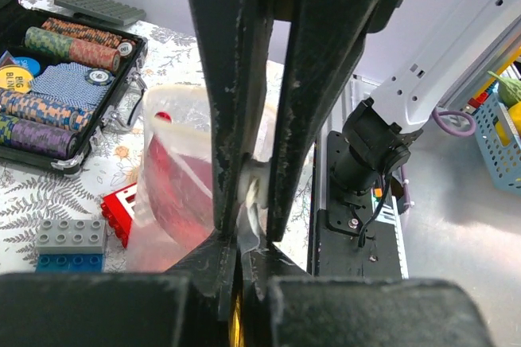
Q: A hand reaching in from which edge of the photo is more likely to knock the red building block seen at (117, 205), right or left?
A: left
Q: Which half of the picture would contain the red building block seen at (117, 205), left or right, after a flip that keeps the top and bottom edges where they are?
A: right
